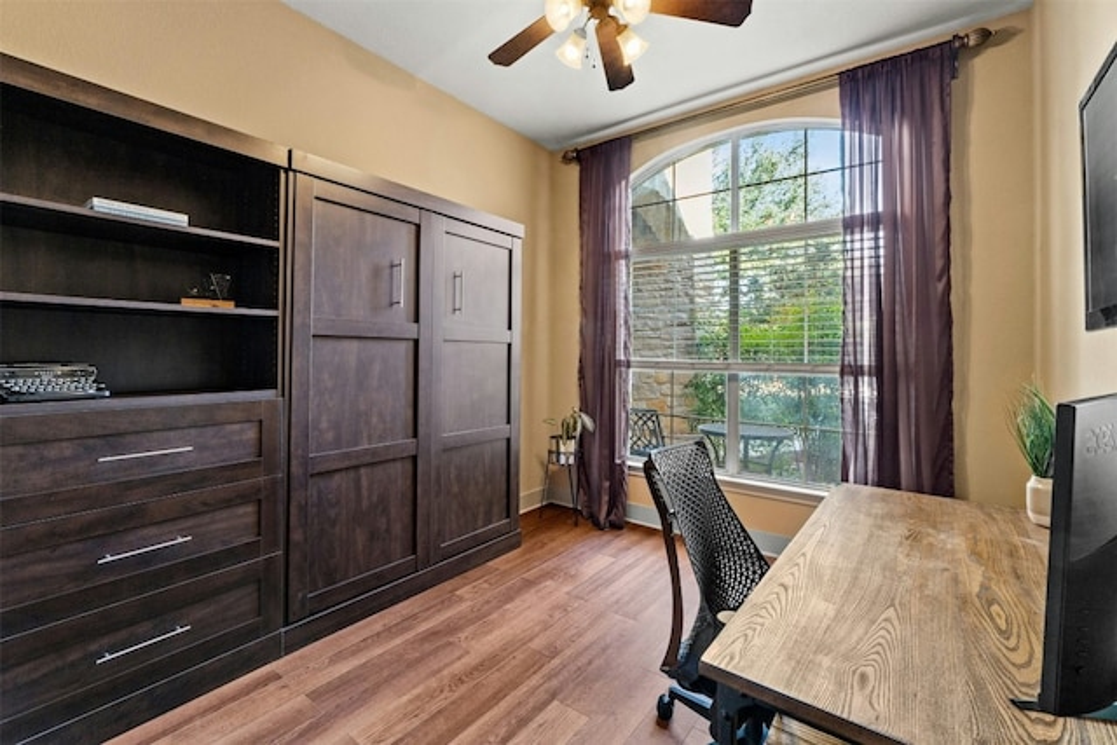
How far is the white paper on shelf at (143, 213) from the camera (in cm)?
169.1
